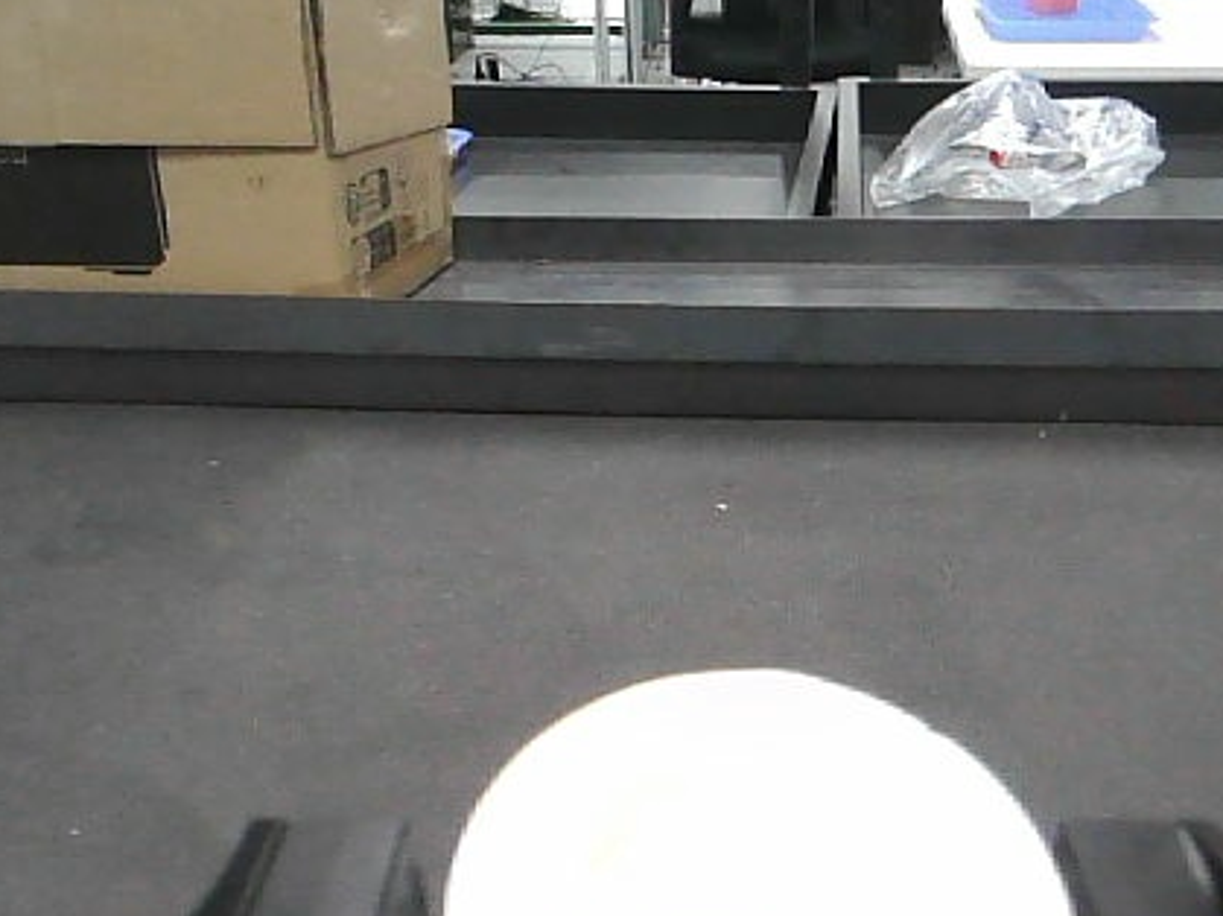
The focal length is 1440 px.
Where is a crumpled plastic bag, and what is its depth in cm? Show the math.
Pixel: (1020, 147)
Edges: (902, 139), (1162, 152)
Apparent size = sqrt((1162 - 902)**2 + (152 - 139)**2) = 260 px
Real size ~ 26.5 cm
Distance from the camera = focal length * real size / apparent size = 1440 * 26.5 / 260 = 146.8 cm
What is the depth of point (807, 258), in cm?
114.6
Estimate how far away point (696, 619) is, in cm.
71.6
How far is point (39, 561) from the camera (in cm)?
77.0
